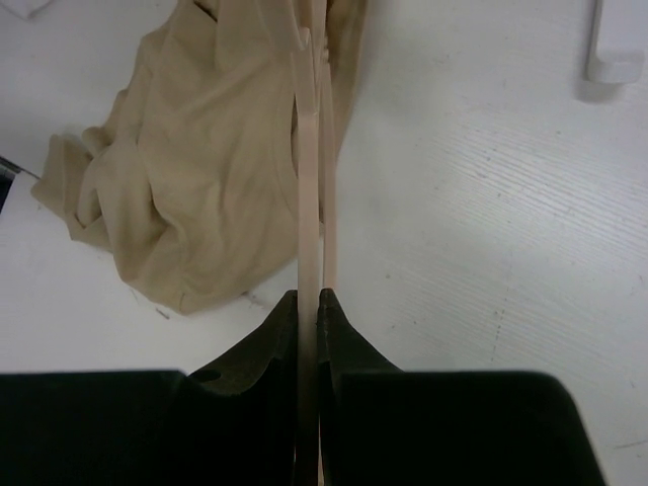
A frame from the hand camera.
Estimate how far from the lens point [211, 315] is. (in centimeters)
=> Around 36.8 cm.
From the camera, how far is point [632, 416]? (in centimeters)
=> Around 28.7 cm.
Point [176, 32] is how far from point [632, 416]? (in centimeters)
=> Around 46.4 cm.
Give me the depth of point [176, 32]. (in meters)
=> Around 0.334 m.
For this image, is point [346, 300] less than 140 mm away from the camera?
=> No.
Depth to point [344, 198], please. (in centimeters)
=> Around 34.5 cm.
